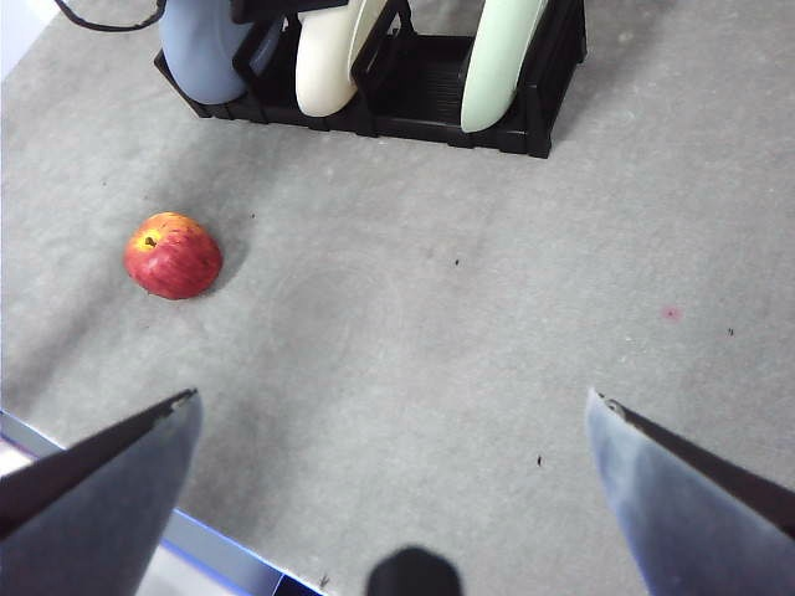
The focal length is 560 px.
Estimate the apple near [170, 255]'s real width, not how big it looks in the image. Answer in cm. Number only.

7.6

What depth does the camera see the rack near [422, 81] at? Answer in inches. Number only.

21.2

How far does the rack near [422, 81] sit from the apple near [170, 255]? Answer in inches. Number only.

11.1

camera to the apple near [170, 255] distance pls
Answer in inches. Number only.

18.3

